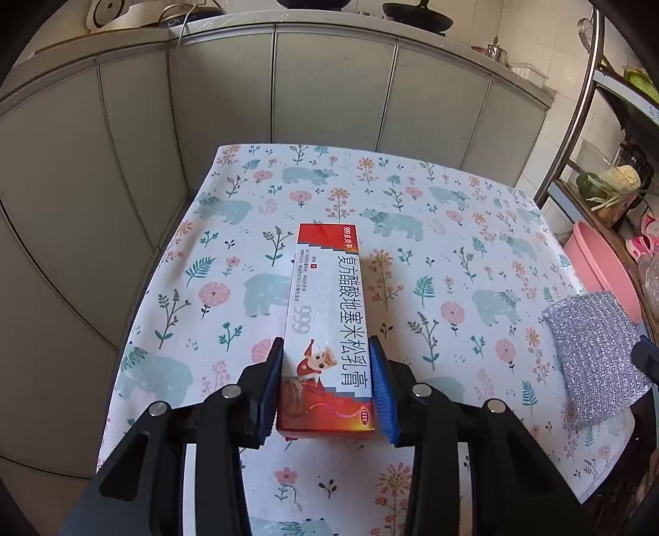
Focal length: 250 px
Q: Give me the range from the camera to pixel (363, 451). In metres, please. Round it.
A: About 0.12 metres.
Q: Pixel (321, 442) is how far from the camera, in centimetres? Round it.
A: About 12 centimetres.
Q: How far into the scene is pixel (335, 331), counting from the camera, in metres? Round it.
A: About 0.12 metres.
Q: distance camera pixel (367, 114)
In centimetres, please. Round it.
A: About 76 centimetres.
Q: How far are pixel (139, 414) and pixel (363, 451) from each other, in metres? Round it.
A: About 0.13 metres.
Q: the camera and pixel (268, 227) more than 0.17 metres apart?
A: Yes.
